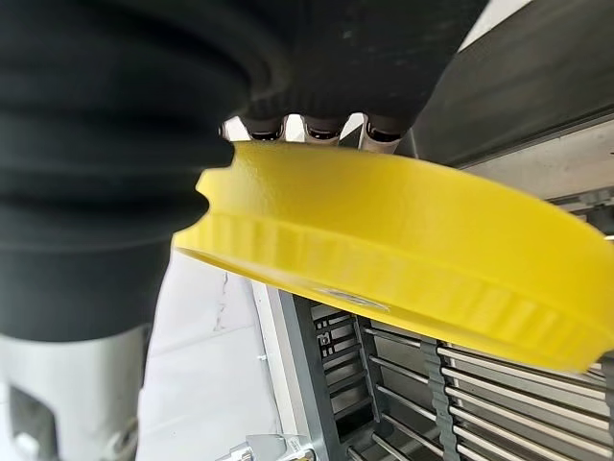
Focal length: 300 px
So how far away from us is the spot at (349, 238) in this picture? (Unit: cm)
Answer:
about 7.6 centimeters
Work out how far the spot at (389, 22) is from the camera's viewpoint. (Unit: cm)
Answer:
about 5.2 centimeters
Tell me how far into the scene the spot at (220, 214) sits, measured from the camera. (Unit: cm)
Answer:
about 9.2 centimeters
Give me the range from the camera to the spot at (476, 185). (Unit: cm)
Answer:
about 7.3 centimeters
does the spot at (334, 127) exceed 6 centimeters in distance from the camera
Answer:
yep
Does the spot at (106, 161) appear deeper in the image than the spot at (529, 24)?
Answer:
nope
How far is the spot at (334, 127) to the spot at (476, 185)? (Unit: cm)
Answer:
about 4.7 centimeters
